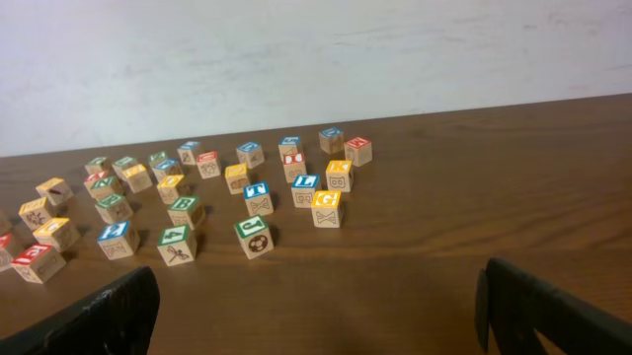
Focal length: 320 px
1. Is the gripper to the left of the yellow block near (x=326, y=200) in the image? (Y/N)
Y
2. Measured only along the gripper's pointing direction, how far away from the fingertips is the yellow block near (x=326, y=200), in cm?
23.8 cm.
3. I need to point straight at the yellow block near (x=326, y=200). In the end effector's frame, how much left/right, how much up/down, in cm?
Right: 1.3 cm, then down: 10.0 cm.
